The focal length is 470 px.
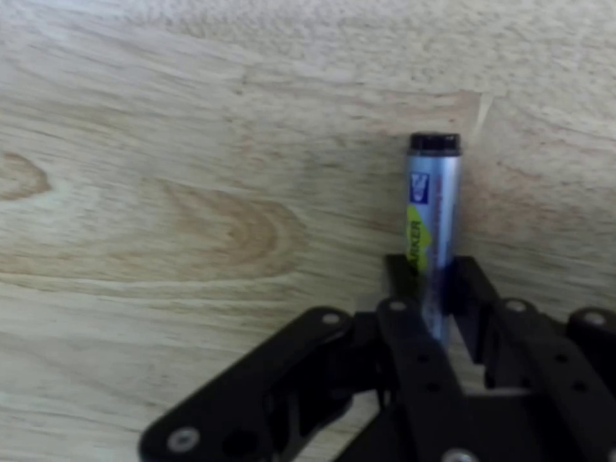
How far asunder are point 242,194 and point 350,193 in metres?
0.04

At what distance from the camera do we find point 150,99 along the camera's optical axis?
0.554 feet

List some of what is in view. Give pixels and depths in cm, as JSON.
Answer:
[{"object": "marker", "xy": [434, 199], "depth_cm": 15.1}]

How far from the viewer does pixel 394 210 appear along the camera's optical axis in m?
0.17

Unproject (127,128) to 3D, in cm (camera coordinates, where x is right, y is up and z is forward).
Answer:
(-6.3, 3.6, 17.2)

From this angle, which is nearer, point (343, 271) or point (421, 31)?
point (421, 31)

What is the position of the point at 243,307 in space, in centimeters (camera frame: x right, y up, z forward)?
(-2.5, -3.0, 18.7)

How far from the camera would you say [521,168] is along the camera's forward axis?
0.16 metres

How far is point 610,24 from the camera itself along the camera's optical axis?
14.9 cm

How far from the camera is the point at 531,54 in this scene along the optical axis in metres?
0.15

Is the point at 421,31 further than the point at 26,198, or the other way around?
the point at 26,198

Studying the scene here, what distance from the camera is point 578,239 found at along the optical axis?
168 millimetres

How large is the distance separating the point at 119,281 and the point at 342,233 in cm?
8.8

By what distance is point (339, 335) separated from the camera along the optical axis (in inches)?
4.51

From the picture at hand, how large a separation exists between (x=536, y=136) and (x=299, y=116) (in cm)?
8.4

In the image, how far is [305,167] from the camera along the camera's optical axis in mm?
170

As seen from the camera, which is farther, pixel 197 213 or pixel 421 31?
pixel 197 213

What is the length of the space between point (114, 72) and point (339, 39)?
0.08 m
